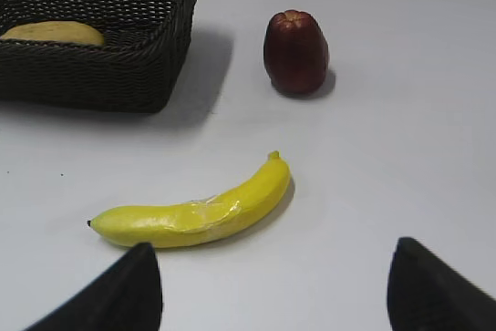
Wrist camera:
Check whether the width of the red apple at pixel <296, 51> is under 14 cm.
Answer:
Yes
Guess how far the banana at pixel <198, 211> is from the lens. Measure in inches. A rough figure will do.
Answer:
Around 14 in
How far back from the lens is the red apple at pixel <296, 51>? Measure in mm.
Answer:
Around 451 mm
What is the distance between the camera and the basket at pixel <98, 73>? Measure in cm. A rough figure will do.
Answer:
Around 43 cm
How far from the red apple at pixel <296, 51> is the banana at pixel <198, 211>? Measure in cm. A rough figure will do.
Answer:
Around 20 cm
